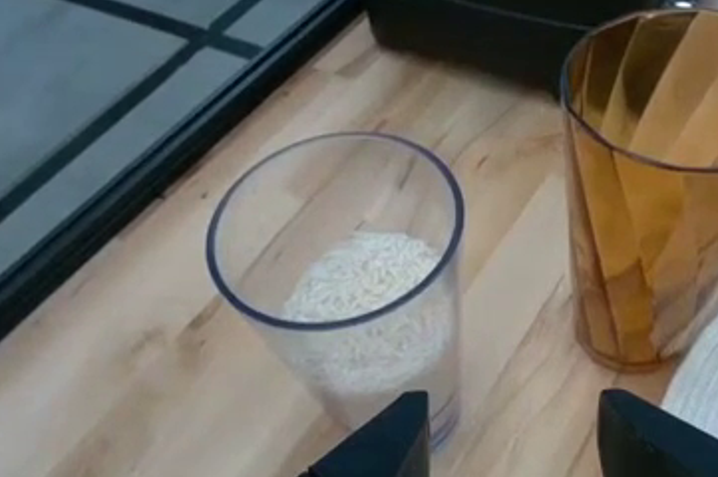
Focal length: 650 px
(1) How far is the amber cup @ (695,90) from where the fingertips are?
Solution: About 21.0 centimeters.
